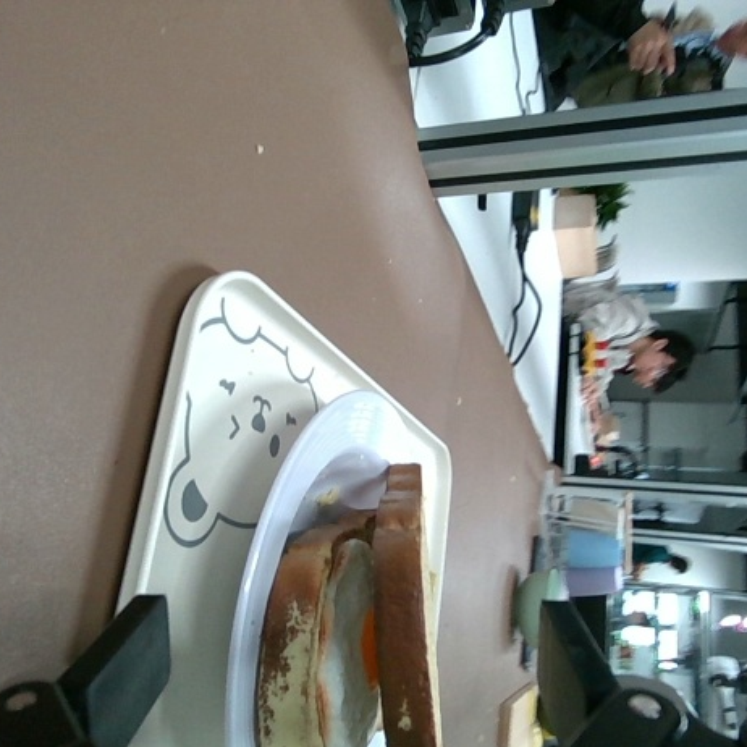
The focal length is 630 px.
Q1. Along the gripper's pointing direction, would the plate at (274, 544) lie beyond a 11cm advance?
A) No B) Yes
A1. A

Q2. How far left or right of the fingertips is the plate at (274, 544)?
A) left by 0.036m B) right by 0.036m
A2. A

